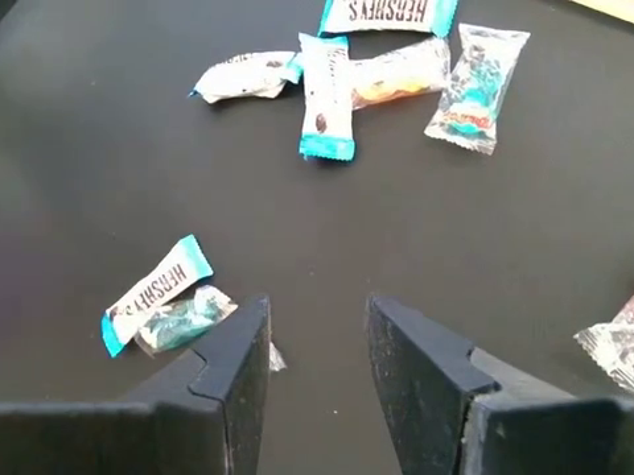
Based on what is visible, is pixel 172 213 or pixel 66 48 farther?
pixel 66 48

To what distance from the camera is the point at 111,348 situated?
28.9 cm

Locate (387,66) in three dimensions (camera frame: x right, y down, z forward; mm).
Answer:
(44, -107, 271)

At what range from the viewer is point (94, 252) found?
32.4 centimetres

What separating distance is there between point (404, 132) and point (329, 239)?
8.1 centimetres

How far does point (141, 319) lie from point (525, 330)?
231 millimetres

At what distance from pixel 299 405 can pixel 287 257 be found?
8.9 cm

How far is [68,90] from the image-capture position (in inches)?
14.94

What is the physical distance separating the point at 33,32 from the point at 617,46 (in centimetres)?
50.3

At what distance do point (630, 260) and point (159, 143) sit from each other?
1.019 ft

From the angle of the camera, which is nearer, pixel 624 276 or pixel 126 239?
pixel 624 276

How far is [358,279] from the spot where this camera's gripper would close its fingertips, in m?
0.147

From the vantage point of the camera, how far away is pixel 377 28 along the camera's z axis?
285mm

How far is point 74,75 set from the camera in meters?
0.382

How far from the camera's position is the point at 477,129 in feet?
0.809

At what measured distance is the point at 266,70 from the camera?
29.7 centimetres

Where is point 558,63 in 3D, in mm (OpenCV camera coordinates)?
(136, -98, 251)

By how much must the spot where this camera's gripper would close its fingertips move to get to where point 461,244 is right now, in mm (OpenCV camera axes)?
(78, -15, 133)

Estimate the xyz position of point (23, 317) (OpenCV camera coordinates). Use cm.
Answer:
(-24.2, 6.6, 33.1)

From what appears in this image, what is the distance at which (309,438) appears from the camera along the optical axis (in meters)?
0.241

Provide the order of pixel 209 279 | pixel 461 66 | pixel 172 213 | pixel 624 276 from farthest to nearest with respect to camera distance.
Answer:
pixel 172 213
pixel 209 279
pixel 461 66
pixel 624 276

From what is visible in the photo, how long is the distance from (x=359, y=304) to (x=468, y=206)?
82 mm

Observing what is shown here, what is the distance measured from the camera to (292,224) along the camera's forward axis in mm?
277

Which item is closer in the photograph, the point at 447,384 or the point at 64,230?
the point at 447,384

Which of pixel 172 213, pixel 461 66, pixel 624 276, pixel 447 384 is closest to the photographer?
pixel 447 384

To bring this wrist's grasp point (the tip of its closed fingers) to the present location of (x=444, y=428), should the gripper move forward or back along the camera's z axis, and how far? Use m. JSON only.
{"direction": "back", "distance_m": 0.042}

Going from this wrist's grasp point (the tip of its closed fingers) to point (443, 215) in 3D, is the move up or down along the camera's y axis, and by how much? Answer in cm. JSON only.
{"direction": "up", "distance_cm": 3.1}
